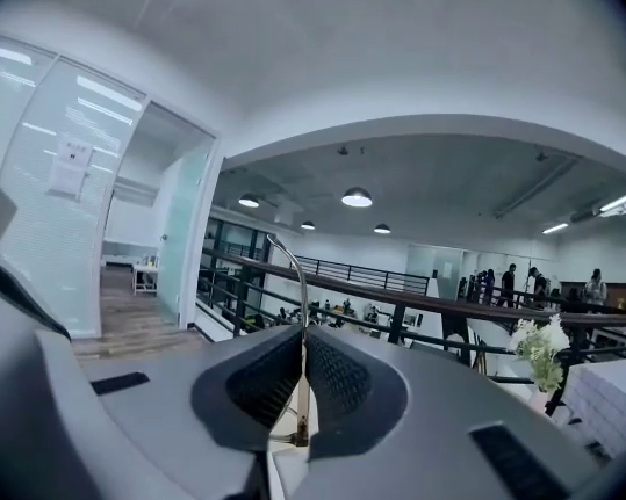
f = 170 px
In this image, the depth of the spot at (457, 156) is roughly 2.64 meters.
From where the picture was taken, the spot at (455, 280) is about 5.18 meters away.
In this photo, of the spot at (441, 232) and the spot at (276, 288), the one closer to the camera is the spot at (441, 232).
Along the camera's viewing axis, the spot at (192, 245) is 1.67 meters out.
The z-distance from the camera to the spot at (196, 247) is 1.72 meters.
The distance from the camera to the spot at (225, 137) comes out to 1.75 meters.
